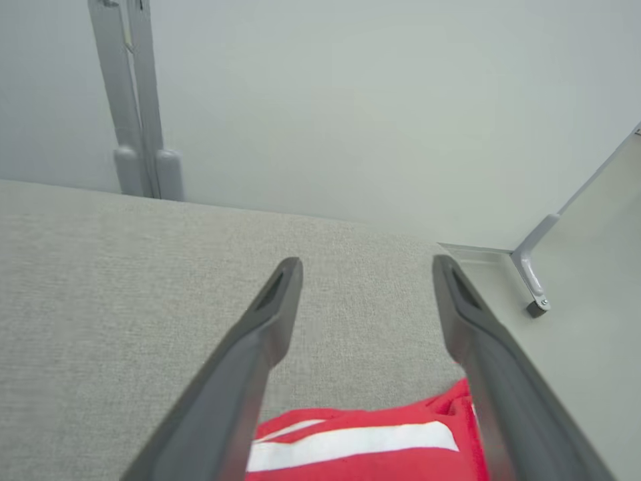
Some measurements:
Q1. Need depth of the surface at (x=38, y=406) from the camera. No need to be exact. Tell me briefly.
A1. Maybe 21 cm.

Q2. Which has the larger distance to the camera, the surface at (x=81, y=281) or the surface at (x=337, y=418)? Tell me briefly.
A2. My answer is the surface at (x=81, y=281).

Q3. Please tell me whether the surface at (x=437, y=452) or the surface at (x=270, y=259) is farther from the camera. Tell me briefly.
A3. The surface at (x=270, y=259) is further.

